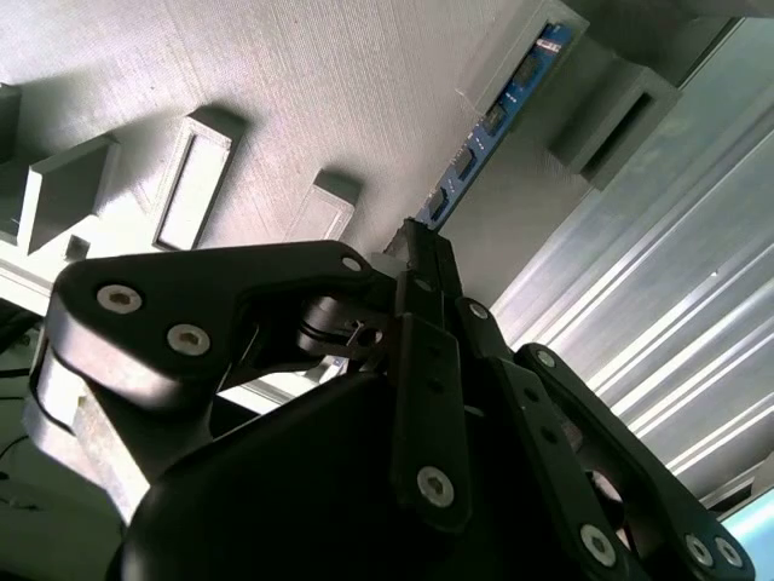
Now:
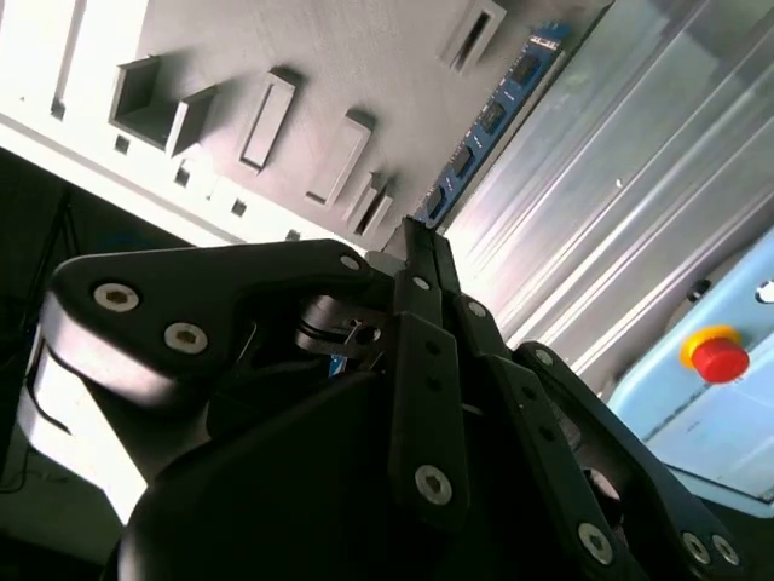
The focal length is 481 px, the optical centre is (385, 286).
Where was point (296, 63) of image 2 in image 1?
[236, 99]
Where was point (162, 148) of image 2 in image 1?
[13, 240]
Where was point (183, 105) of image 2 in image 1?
[35, 175]
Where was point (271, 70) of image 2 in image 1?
[195, 112]
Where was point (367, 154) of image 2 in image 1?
[349, 234]
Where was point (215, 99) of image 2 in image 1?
[113, 152]
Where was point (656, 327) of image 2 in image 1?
[742, 450]
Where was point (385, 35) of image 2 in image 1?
[377, 58]
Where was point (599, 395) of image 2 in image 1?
hidden
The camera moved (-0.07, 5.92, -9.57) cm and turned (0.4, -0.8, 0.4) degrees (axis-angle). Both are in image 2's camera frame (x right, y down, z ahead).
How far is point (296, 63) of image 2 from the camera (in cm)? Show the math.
Match in image 1: (236, 99)
Lens distortion: small
Without the rotation = (236, 99) rotated by (-0.4, 0.8, -0.4) degrees = (242, 105)
Disparity in x = 242 - 296 = -54 px
Pixels from centre = 242 - 385 = -143 px
Depth = (focal length * move right - pixels from centre * move ahead) / disparity = (481 * (-0.07) - (-143) * (-9.57)) / (-54) = (-33.67 - 1368.51) / (-54) = -1402.18 / (-54) = 26.0 cm
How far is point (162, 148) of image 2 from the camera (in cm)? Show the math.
Match in image 1: (13, 240)
Lens distortion: small
Without the rotation = (13, 240) rotated by (-0.4, 0.8, -0.4) degrees = (24, 246)
Disparity in x = 24 - 162 = -138 px
Pixels from centre = 24 - 385 = -361 px
Depth = (focal length * move right - pixels from centre * move ahead) / disparity = (481 * (-0.07) - (-361) * (-9.57)) / (-138) = (-33.67 - 3454.77) / (-138) = -3488.44 / (-138) = 25.3 cm
